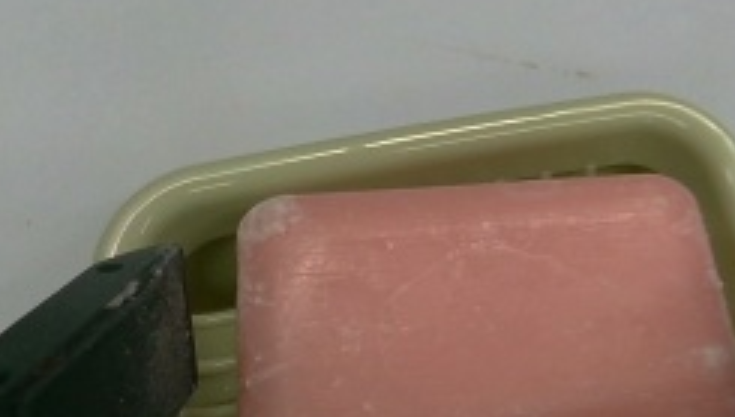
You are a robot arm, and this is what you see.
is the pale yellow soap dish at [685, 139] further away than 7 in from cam no
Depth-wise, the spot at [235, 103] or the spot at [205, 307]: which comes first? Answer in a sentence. Of the spot at [235, 103] and the spot at [205, 307], the shallower in depth is the spot at [205, 307].
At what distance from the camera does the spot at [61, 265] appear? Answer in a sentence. Along the camera's viewing axis, the spot at [61, 265] is 5.8 in out.
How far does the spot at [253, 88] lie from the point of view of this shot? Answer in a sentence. Along the camera's viewing axis, the spot at [253, 88] is 6.5 in out.
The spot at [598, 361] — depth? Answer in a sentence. The z-distance from the camera to the spot at [598, 361] is 3.6 in.
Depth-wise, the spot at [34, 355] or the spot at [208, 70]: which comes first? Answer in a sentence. Weighing the spot at [34, 355] against the spot at [208, 70] for camera distance, the nearer is the spot at [34, 355].
